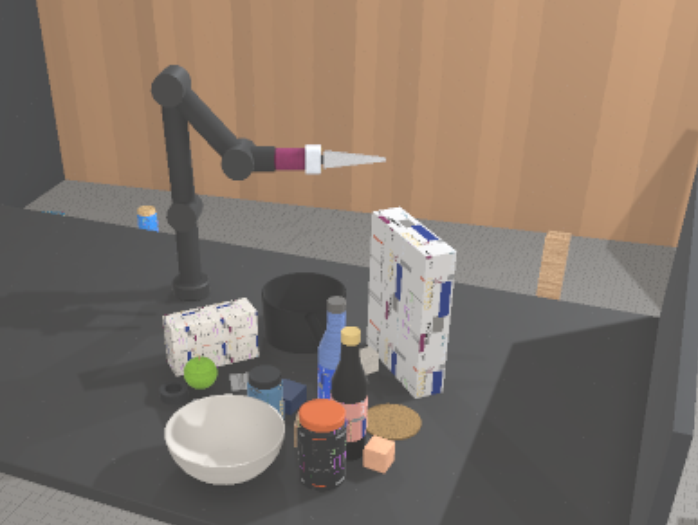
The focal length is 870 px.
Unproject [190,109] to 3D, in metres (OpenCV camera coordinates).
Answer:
(-0.308, -0.295, 1.707)

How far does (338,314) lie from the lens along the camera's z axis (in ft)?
4.647

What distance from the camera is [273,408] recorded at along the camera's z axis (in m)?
1.409

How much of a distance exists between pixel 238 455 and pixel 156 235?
929 mm

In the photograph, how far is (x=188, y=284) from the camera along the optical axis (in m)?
1.884

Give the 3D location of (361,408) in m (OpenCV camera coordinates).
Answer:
(0.021, 0.232, 1.371)

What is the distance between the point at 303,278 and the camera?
181.4 centimetres

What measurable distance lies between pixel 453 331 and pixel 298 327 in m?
0.333

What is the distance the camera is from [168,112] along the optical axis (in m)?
1.720

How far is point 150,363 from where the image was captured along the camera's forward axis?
65.33 inches

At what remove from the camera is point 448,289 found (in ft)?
4.911

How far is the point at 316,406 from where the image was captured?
1321 millimetres

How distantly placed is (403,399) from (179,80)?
0.736 meters

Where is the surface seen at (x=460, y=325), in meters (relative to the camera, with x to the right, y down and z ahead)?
(0.230, 0.132, 1.815)

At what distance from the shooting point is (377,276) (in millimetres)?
1638
